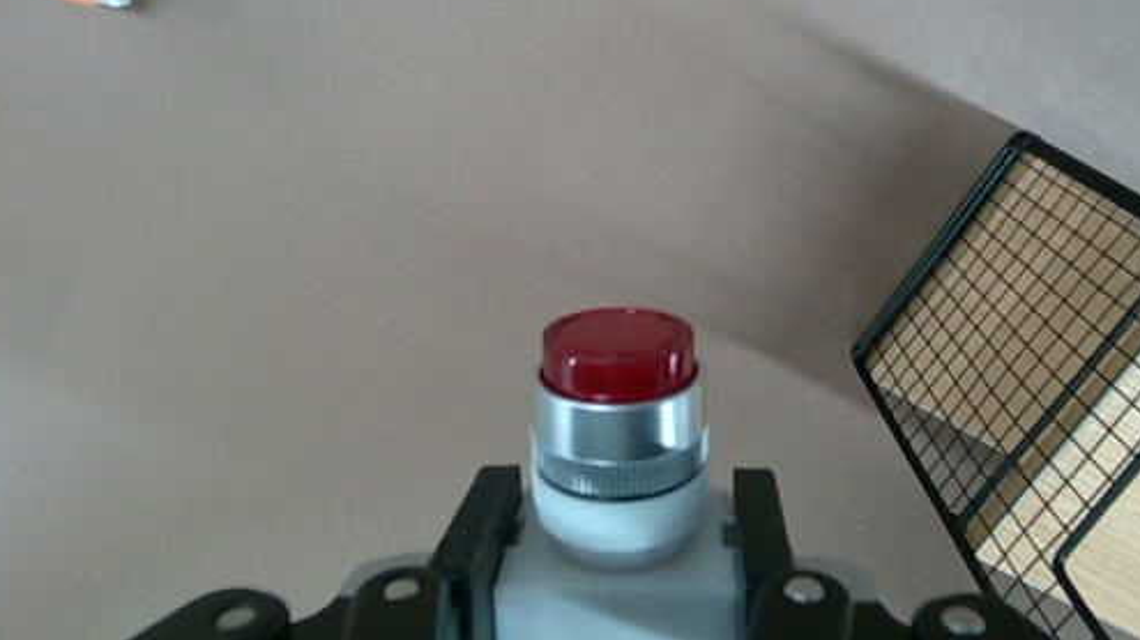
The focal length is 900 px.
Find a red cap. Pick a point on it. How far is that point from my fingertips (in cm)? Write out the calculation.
Where the fingertips would meet: pixel (623, 549), depth ~ 16.4 cm
Red cap: pixel (618, 353), depth ~ 13.2 cm
Forward = object depth - fingertip depth = 13.2 - 16.4 = -3.2 cm
Right of the fingertips ~ 0.1 cm
Down from the fingertips ~ -4.1 cm
Total distance = sqrt(forward**2 + right**2 + down**2) = sqrt((-3.2)**2 + 0.1**2 + (-4.1)**2) = 5.2 cm
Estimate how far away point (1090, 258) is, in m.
0.394
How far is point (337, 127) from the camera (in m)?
0.446
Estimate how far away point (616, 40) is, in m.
0.443
